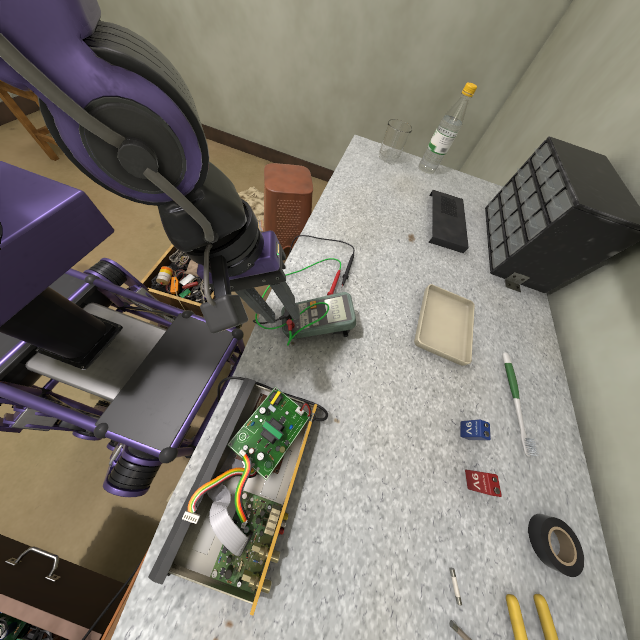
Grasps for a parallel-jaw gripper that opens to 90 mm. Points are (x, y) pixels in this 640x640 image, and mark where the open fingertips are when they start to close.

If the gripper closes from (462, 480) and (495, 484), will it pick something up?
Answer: Yes

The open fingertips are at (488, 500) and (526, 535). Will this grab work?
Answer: No

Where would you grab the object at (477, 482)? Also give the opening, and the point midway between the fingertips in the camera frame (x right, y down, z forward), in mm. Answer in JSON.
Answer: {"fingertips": [[461, 466], [496, 497]], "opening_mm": 60, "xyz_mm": [238, 242, 338]}

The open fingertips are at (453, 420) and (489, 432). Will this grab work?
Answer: Yes

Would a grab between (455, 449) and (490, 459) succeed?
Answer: No

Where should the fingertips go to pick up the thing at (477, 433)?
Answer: [[462, 407], [480, 454]]

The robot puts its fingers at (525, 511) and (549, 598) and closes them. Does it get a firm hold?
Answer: No

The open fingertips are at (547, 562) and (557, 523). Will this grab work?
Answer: No

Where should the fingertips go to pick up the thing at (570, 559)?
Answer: [[546, 506], [557, 581]]

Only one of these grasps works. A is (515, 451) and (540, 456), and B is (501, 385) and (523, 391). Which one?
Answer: B

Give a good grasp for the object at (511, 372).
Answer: [[497, 384], [528, 393]]

